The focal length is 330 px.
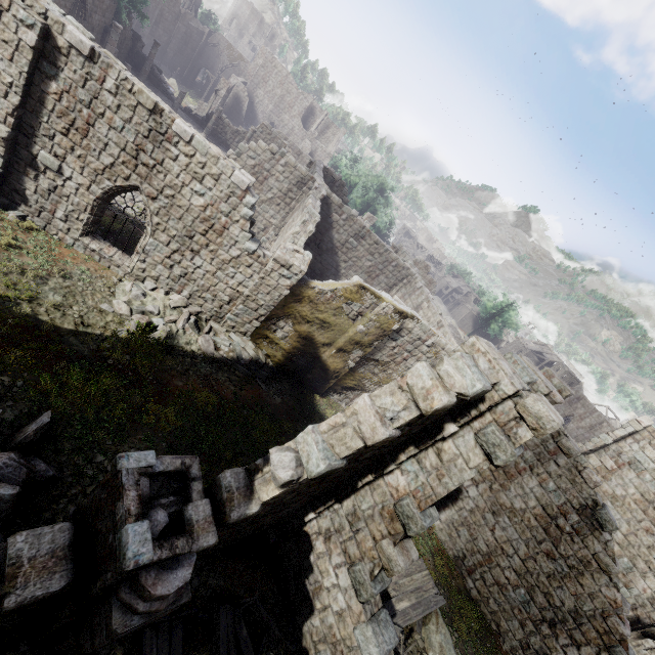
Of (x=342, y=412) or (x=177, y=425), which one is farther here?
(x=177, y=425)

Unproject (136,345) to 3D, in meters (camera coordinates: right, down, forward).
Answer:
(-6.33, 0.59, 10.86)

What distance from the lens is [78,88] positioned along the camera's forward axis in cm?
992

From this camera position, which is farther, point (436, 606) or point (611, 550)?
point (611, 550)

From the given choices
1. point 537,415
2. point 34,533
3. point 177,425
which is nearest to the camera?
point 34,533

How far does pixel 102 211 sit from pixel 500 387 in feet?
46.6

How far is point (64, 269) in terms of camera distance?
38.1 feet

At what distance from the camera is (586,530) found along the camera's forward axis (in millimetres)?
12031

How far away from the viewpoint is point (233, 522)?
17.4 ft

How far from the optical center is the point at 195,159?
11070mm

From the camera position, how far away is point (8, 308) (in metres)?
9.37

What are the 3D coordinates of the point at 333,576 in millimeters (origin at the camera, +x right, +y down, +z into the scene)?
(136, 6019, 7910)

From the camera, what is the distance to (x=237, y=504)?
208 inches

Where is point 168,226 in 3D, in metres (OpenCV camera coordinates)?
(-5.98, -3.79, 12.30)

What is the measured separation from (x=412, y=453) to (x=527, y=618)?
38.7 ft

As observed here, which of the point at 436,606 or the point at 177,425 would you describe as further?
the point at 436,606

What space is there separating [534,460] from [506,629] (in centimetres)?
674

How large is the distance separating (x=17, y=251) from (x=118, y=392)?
20.1 feet

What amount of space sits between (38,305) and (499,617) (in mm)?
20305

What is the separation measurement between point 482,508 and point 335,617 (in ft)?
30.5

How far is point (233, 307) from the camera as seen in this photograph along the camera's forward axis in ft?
46.4

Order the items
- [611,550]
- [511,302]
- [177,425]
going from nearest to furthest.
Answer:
[177,425] → [611,550] → [511,302]

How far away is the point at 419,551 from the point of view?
44.4 feet
